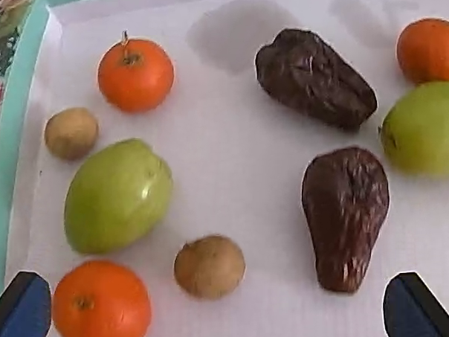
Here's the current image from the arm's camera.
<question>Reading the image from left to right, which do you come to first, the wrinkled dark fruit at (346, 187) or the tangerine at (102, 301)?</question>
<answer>the tangerine</answer>
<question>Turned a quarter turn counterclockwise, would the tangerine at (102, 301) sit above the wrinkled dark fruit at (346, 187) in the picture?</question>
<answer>no</answer>
